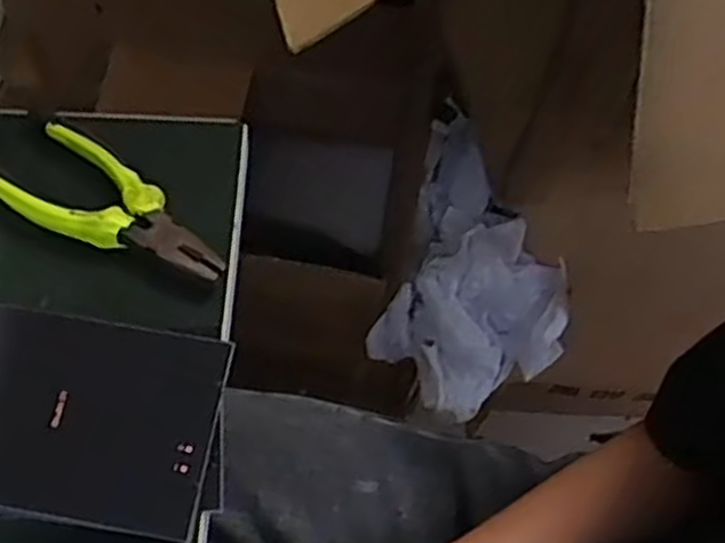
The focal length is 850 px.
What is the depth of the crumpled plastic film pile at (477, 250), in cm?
70.6
